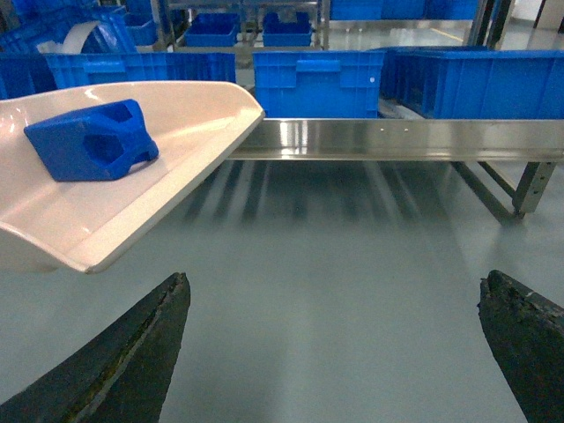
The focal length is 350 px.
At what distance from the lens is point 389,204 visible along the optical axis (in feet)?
3.74

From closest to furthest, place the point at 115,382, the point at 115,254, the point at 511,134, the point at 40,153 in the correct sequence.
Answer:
the point at 115,382 < the point at 115,254 < the point at 40,153 < the point at 511,134

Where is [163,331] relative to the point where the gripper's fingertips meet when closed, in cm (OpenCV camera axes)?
(-3.8, 0.3, -2.1)

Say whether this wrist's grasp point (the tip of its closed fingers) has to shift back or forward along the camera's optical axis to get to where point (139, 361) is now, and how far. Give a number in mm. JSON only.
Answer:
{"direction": "back", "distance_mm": 30}

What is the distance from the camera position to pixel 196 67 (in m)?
0.96

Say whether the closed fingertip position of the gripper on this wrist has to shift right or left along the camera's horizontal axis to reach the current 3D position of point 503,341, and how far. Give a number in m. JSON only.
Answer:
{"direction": "right", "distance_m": 0.043}

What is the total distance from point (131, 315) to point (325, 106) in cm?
92.3

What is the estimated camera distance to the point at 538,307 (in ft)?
0.26

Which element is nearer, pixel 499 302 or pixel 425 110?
pixel 499 302

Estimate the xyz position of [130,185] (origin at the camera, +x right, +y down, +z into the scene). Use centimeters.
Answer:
(-11.8, -2.5, 26.2)

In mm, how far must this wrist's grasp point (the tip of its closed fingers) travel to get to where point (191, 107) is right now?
274

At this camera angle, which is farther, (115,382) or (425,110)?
(425,110)

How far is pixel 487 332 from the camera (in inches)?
3.62

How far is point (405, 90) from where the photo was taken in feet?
3.34

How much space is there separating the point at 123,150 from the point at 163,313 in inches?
8.16

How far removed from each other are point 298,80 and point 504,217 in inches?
29.16

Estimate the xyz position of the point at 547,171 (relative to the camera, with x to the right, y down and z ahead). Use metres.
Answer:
(0.732, -0.136, 0.988)

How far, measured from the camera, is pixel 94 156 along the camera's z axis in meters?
0.25

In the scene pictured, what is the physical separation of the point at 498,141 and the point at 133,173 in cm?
80.7

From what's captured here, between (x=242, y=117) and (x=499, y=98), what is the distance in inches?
28.81

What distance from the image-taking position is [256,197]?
1197 millimetres

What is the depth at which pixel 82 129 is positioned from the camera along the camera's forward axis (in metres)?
0.24

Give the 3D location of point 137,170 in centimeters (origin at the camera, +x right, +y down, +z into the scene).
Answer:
(-12.1, -3.9, 28.0)

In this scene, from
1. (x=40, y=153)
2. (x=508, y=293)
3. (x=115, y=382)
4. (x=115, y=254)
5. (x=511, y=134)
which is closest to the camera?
(x=115, y=382)

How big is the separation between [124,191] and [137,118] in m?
0.06

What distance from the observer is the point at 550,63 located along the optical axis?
775mm

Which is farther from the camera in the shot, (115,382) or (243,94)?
(243,94)
